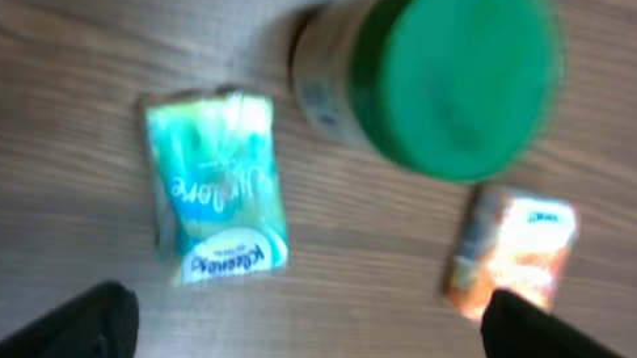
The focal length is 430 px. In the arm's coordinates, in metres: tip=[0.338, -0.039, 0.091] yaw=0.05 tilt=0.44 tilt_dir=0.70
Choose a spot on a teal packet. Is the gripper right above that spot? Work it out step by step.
Teal packet: pixel (223, 239)
Where the gripper would land: (237, 208)
Error right in the picture: about -0.006 m
Error up in the picture: about -0.012 m
Picture right, in the arm's axes = (cos(yaw), sin(yaw)) = (cos(0.05), sin(0.05)) = (0.999, 0.050)
Picture up, in the arm's axes = (-sin(yaw), cos(yaw)) = (-0.050, 0.999)
Move = error right * picture right + error up * picture up = -0.006 * (0.999, 0.050) + (-0.012) * (-0.050, 0.999) = (-0.005, -0.012) m
Goal = tip + move = (0.338, -0.039) + (-0.005, -0.012) = (0.333, -0.051) m
Distance to move = sqrt((-0.005)^2 + (-0.012)^2) = 0.013 m
Lined up (within 0.02 m)? 0.013 < 0.02, so yes
